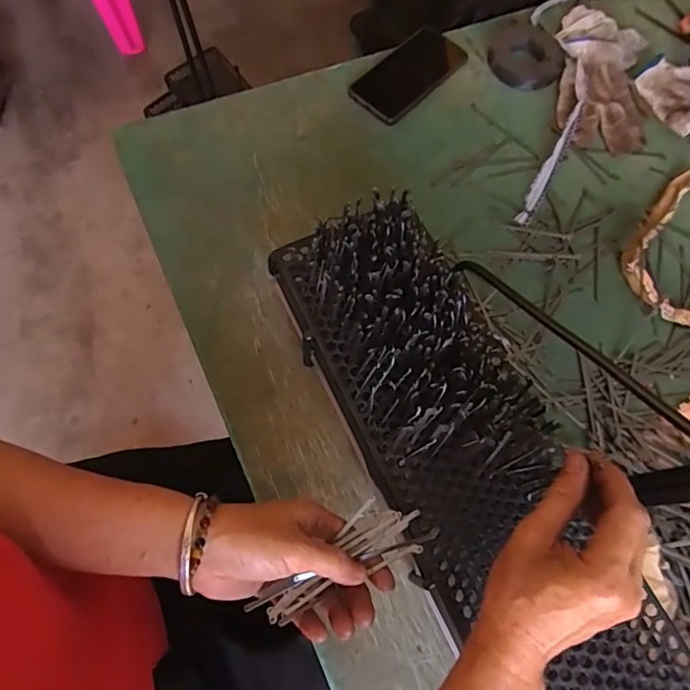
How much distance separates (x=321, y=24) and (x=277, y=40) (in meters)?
0.162

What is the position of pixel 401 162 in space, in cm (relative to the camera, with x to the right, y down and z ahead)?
(6.9, -22.1, 60.8)

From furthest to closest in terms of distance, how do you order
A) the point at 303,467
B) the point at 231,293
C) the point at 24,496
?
1. the point at 231,293
2. the point at 303,467
3. the point at 24,496

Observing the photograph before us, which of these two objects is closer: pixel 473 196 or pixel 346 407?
pixel 346 407

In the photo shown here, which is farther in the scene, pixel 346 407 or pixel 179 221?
pixel 179 221

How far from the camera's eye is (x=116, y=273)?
1.202 meters

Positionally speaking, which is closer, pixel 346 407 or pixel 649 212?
pixel 346 407

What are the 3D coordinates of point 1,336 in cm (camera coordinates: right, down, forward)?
(-78.3, -1.9, 114.3)

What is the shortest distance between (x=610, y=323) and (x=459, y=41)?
1.445 ft

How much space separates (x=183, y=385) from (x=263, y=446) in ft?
2.315

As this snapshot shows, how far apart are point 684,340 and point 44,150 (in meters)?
1.506

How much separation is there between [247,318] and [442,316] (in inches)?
8.58

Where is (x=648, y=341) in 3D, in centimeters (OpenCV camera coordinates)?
(32.7, -0.4, 54.1)

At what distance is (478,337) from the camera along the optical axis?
38.8 centimetres

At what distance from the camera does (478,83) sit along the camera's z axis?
2.162 feet

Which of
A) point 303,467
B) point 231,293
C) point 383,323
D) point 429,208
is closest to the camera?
point 383,323

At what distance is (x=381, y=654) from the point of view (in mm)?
416

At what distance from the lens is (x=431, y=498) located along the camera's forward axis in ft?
1.306

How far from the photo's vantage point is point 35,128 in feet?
4.363

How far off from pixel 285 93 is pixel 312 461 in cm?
45.0

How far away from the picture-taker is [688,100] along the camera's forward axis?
26.06 inches

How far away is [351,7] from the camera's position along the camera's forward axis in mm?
1446

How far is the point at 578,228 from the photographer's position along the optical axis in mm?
589
